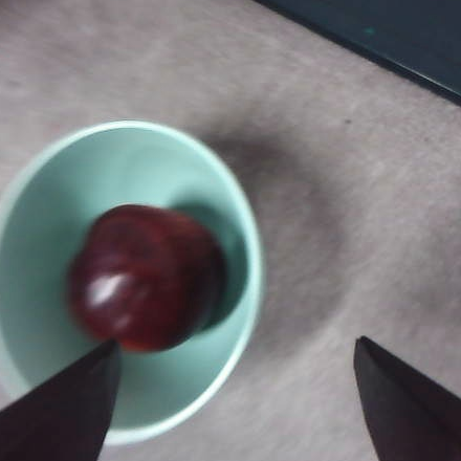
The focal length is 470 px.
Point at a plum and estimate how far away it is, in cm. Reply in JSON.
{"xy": [146, 277], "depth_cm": 17.4}
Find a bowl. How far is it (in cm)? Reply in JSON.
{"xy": [17, 232], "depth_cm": 20.9}
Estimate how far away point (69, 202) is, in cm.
22.0
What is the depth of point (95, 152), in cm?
20.5
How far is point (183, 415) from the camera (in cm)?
16.5
